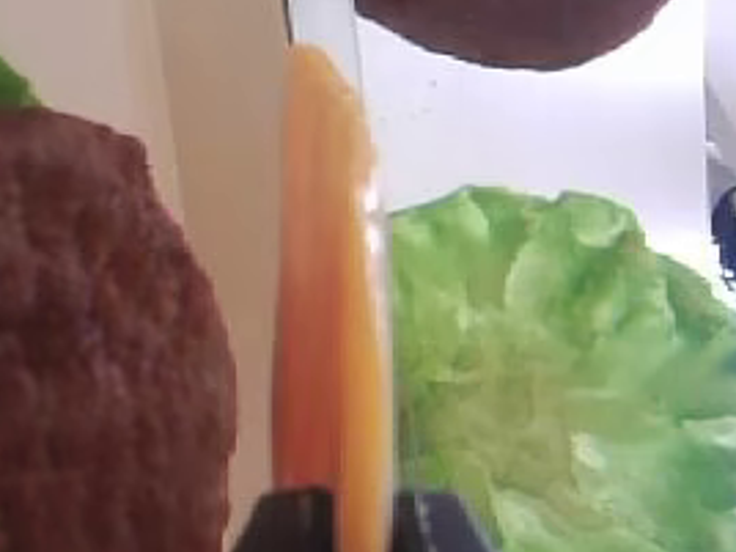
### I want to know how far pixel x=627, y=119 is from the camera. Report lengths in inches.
22.5 inches

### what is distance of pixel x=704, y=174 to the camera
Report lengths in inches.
27.3 inches

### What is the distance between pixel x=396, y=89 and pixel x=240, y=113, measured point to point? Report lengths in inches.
4.3 inches

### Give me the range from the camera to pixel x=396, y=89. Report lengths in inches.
14.3 inches

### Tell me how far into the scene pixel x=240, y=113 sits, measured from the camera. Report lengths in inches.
10.2 inches

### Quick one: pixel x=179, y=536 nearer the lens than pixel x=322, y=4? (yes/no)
yes

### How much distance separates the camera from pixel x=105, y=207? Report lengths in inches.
6.9 inches

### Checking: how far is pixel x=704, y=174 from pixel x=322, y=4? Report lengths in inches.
18.2 inches

